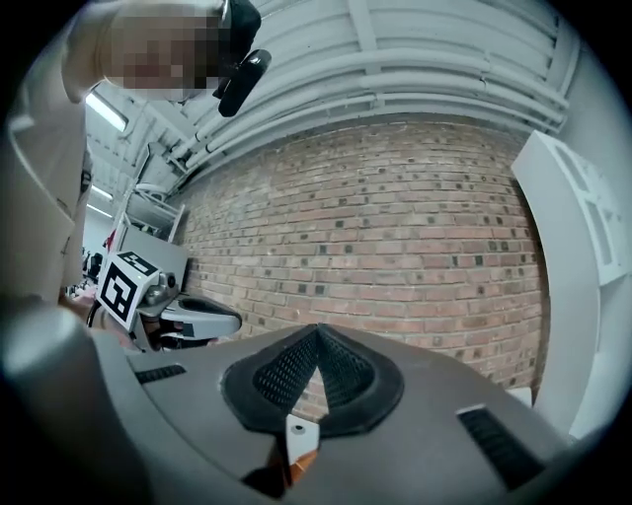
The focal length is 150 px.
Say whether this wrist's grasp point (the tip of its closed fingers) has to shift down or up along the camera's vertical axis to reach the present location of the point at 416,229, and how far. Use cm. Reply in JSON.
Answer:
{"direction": "up", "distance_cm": 14.4}

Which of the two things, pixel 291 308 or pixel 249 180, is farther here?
pixel 249 180

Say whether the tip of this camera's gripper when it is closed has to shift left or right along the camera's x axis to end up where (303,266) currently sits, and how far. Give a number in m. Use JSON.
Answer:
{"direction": "left", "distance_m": 0.055}

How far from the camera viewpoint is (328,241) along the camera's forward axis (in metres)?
0.68

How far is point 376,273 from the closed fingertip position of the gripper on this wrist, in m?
0.52

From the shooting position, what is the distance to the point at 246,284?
30.20 inches

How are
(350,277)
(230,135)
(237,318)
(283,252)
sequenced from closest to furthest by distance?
(237,318) < (350,277) < (283,252) < (230,135)

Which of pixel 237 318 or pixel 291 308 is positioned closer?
pixel 237 318

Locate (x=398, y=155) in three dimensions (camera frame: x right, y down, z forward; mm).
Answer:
(455, -537, 692)

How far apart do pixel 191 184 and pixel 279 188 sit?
1.91 meters

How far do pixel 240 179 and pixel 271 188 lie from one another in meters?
0.47

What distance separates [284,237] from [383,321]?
59.8 centimetres

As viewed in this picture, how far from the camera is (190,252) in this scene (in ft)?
3.65

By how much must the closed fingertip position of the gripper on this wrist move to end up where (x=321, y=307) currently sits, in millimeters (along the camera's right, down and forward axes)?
(24, 181, 490)

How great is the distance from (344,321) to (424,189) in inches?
27.36

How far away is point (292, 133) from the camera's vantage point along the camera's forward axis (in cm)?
111.3

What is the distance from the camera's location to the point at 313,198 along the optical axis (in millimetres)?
782

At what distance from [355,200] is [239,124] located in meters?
1.23

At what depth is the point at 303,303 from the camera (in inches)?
24.71

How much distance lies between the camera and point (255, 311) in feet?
2.29

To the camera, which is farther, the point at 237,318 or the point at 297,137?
the point at 297,137

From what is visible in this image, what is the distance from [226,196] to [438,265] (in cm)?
150.7

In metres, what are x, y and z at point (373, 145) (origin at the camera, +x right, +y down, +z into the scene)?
(0.345, -0.647, 0.770)

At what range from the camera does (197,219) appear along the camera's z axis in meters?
1.23

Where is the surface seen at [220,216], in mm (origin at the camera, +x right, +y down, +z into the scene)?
(-779, -280, 1068)

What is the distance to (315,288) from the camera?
63.0cm

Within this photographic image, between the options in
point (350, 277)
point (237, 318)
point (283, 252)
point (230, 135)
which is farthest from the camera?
point (230, 135)
